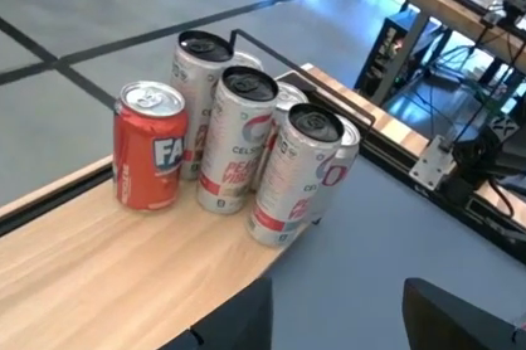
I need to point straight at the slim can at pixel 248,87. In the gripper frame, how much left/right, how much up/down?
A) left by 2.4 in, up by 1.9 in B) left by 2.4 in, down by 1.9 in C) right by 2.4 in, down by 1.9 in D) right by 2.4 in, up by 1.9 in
A)
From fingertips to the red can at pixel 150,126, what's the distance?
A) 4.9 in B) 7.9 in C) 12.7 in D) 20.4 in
C)
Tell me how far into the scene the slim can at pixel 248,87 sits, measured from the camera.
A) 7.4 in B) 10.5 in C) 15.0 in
C)
